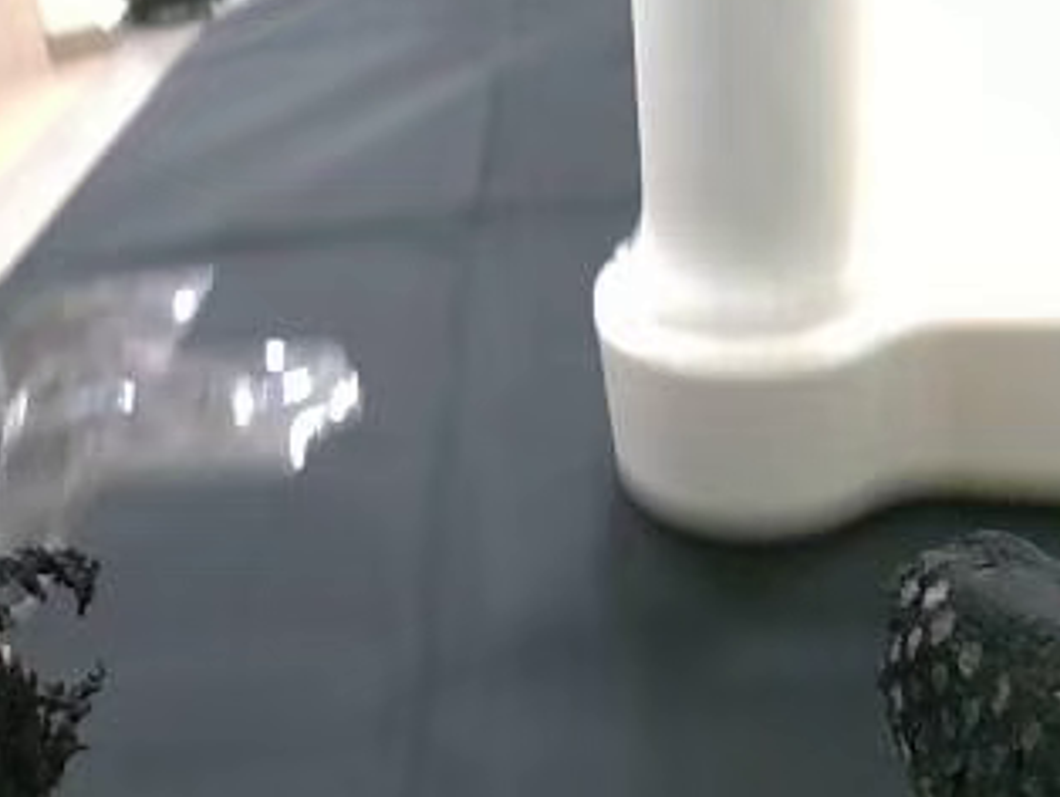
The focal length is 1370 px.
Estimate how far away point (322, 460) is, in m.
0.36
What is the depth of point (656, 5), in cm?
25.3
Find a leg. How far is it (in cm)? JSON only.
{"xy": [740, 25], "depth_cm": 24.8}
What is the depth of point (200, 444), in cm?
38.3
